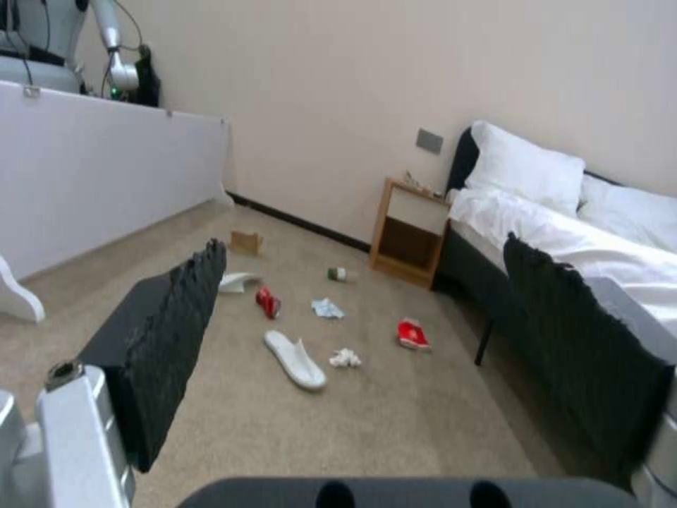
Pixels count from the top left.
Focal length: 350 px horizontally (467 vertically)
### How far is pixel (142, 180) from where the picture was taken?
Roughly 145.3 centimetres from the viewpoint.

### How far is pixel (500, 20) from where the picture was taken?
Roughly 221.4 centimetres from the viewpoint.

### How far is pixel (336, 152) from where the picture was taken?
Roughly 241.2 centimetres from the viewpoint.

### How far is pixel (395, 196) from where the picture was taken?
Roughly 214.3 centimetres from the viewpoint.

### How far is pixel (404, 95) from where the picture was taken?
Roughly 233.0 centimetres from the viewpoint.

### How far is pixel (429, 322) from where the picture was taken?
Roughly 176.0 centimetres from the viewpoint.

